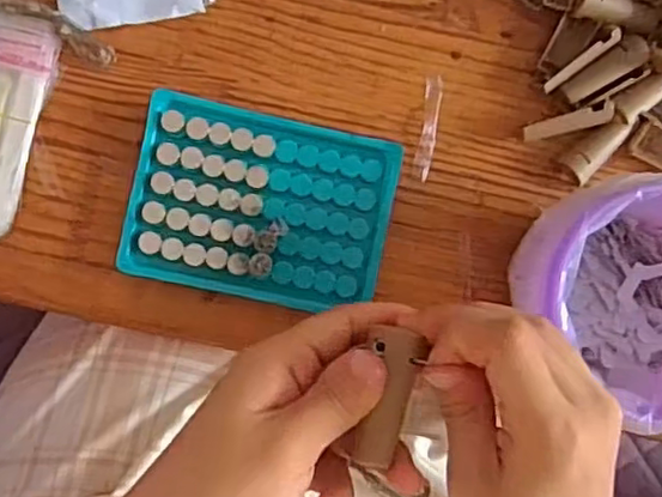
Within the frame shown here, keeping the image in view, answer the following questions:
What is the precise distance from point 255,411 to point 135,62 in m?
0.217

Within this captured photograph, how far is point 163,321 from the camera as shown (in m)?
0.390

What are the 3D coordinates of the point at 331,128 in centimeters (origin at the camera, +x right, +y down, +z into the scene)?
(0.0, -6.3, 38.5)

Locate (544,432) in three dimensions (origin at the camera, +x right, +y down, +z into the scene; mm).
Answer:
(68, 59, 235)

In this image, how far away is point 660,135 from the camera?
1.324 ft

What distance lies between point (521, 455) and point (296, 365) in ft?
0.271

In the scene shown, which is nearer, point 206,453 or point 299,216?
point 206,453

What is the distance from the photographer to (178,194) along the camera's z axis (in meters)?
0.372

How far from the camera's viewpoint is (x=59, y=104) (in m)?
0.378

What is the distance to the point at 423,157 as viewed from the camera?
0.400 meters

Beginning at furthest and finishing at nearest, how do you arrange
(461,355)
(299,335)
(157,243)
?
(157,243), (299,335), (461,355)

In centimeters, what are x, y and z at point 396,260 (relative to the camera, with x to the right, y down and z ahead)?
(3.6, 0.7, 40.5)

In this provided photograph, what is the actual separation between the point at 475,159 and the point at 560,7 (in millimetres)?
91

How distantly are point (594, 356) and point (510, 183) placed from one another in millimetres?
101

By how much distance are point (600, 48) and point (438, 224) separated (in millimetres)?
126

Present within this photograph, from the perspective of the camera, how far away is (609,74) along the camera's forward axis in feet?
1.304

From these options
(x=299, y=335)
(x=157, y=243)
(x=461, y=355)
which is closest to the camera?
(x=461, y=355)

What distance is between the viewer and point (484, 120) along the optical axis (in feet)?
1.320

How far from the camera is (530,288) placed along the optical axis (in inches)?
13.53

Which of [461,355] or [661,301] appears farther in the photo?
[661,301]

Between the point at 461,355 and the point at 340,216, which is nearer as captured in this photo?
the point at 461,355

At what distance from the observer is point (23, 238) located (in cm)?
37.4

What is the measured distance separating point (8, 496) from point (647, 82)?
1.324 ft
